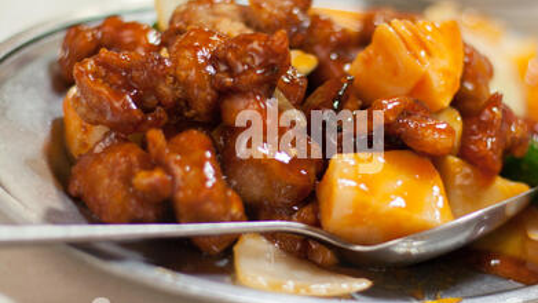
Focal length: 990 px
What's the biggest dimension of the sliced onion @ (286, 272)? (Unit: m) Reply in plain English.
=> The maximum extent of the sliced onion @ (286, 272) is roughly 0.041 meters.
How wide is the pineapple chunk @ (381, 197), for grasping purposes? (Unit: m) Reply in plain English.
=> Width-wise, the pineapple chunk @ (381, 197) comes in at 0.027 meters.
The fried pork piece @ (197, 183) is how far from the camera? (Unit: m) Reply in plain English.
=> Looking through the camera, the fried pork piece @ (197, 183) is about 0.287 meters away.
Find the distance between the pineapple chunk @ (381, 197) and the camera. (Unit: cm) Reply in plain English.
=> The range from the camera to the pineapple chunk @ (381, 197) is 30.5 centimeters.
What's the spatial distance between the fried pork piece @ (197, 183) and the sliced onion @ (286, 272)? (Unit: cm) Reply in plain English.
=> The distance of the fried pork piece @ (197, 183) from the sliced onion @ (286, 272) is about 3.9 centimeters.
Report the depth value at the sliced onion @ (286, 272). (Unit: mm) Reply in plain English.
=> From the viewpoint of this photo, the sliced onion @ (286, 272) is 298 millimeters away.
